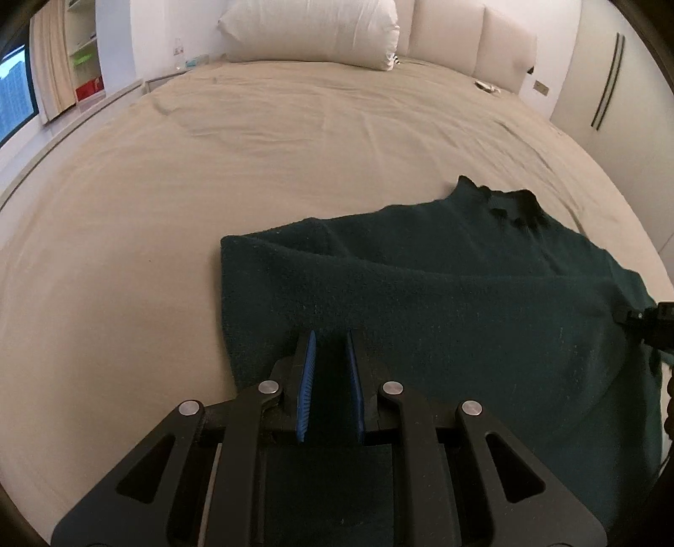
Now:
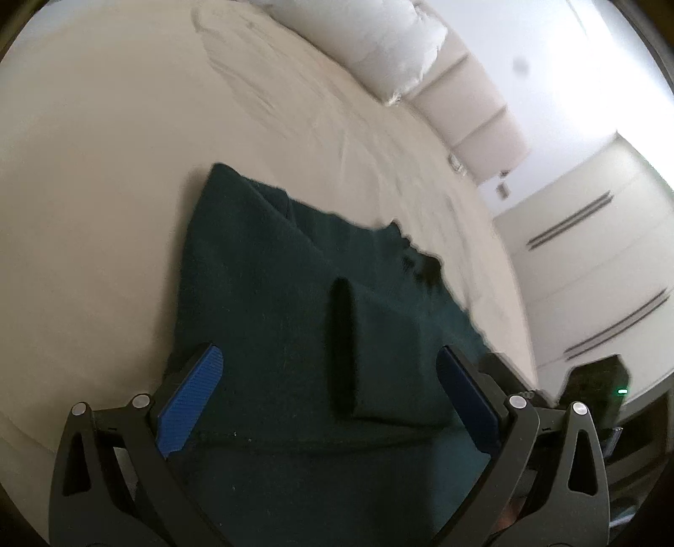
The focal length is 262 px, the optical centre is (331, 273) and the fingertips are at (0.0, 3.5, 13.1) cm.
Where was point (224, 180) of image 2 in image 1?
[234, 254]
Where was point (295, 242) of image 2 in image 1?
[344, 273]
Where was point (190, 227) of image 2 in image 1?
[223, 321]
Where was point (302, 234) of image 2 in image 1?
[351, 259]
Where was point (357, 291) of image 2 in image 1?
[458, 285]
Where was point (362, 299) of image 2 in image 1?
[467, 291]
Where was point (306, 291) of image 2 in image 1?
[384, 323]
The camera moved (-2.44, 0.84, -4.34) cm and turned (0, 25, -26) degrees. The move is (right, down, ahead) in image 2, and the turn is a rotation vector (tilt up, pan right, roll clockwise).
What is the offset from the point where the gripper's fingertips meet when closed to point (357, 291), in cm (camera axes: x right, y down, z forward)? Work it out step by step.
In image 1: (458, 285)
Lens distortion: too large to triangulate
Estimated depth ≈ 19.8 cm
Right of the camera = (x - centre x) × depth / focal length = (357 - 331) × 19.8 / 262 = 2.0 cm
Down from the camera = (y - centre y) × depth / focal length = (291 - 273) × 19.8 / 262 = 1.4 cm
From the fingertips = (right, down, depth) - fingertips = (2.0, 1.4, 19.8) - (0.0, 3.5, 13.1) = (2.0, -2.1, 6.7) cm
Between the fingers? no
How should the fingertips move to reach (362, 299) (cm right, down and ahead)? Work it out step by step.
In image 1: (467, 291)
Lens distortion: too large to triangulate
Estimated depth ≈ 19.8 cm
Right of the camera = (x - centre x) × depth / focal length = (362 - 331) × 19.8 / 262 = 2.3 cm
Down from the camera = (y - centre y) × depth / focal length = (299 - 273) × 19.8 / 262 = 2.0 cm
From the fingertips = (right, down, depth) - fingertips = (2.3, 2.0, 19.8) - (0.0, 3.5, 13.1) = (2.3, -1.5, 6.7) cm
Between the fingers? no
